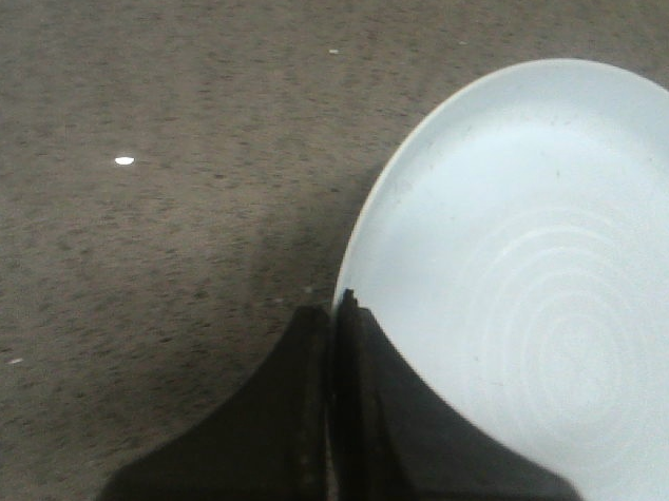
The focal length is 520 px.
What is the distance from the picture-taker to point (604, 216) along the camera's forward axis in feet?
0.613

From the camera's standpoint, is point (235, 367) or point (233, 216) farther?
point (233, 216)

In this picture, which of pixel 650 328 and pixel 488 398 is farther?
pixel 650 328

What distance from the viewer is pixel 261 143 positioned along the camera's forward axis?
27.9 cm

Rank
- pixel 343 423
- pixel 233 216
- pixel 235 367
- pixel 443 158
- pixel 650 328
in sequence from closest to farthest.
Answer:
pixel 343 423, pixel 443 158, pixel 650 328, pixel 235 367, pixel 233 216

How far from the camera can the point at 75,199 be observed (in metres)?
0.251

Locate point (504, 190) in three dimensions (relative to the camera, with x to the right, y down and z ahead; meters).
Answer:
(0.058, -0.020, 0.175)

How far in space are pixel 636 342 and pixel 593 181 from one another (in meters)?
0.058

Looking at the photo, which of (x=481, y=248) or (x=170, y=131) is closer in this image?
(x=481, y=248)

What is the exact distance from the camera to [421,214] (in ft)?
0.537

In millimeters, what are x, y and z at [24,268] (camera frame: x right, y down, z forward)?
(-140, 8, 236)

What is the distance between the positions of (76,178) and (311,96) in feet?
0.432

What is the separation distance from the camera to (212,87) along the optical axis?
0.285m

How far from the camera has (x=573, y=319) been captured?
0.179 m

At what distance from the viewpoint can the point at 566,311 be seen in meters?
0.179

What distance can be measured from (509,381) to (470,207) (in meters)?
0.058

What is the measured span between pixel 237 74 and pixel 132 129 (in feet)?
0.217

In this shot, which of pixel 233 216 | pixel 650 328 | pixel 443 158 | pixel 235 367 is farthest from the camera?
pixel 233 216

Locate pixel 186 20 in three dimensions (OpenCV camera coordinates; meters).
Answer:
(-0.086, -0.133, 0.296)

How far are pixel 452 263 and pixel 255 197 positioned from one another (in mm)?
132

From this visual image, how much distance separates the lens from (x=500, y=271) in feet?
0.566

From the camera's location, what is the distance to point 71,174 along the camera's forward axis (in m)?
0.255

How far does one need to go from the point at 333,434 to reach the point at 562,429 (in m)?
0.106
